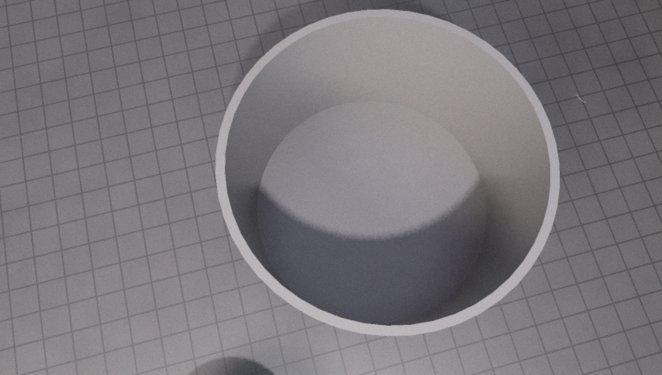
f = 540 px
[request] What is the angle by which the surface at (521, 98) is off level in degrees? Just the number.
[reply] 88
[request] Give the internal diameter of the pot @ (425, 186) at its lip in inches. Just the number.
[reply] 7
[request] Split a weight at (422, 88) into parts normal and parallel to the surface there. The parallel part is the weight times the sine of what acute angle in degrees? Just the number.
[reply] 87
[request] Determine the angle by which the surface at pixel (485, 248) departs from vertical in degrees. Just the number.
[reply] 4
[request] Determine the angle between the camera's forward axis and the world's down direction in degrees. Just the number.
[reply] 17
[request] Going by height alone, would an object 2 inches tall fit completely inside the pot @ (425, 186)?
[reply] yes
